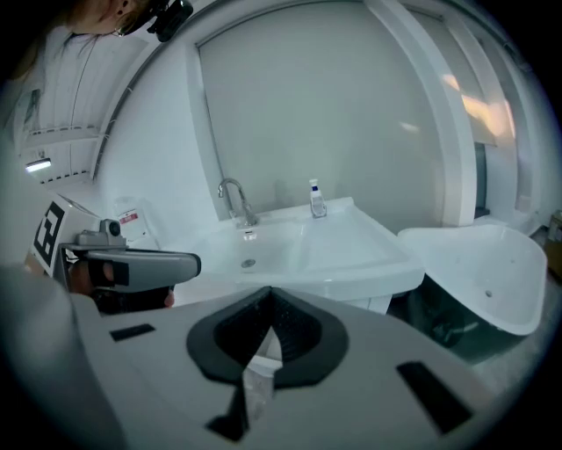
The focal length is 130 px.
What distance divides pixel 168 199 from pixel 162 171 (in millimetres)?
228

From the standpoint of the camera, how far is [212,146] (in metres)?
0.78

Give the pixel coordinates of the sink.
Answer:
(299, 250)

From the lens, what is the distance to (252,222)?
0.66 m

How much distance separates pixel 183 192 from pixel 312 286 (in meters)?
0.98

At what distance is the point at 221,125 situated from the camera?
2.413ft

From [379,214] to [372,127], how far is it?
510 millimetres

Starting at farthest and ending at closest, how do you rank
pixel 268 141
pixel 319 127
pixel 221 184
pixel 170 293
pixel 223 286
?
pixel 268 141, pixel 319 127, pixel 221 184, pixel 223 286, pixel 170 293

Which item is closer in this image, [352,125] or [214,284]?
[214,284]

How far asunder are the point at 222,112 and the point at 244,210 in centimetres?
72.4

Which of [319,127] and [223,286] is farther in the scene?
[319,127]

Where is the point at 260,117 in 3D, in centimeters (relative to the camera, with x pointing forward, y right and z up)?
(67.3, -10.0, 64.4)

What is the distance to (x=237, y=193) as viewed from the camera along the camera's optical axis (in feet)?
2.82

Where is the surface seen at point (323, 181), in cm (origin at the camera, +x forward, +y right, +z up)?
(71.5, 26.6, 24.3)

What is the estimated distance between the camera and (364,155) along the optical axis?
0.61m

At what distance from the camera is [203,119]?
0.69 metres

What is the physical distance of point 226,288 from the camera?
242 millimetres

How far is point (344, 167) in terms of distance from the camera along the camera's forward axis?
0.66m
